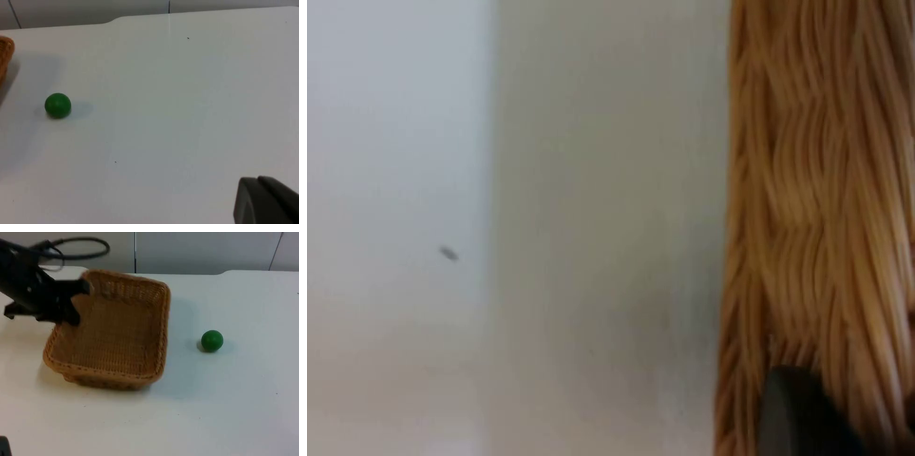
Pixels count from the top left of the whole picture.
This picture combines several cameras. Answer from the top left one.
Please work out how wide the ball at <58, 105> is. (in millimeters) Maybe 44mm.
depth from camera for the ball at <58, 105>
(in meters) I'd say 0.495m.
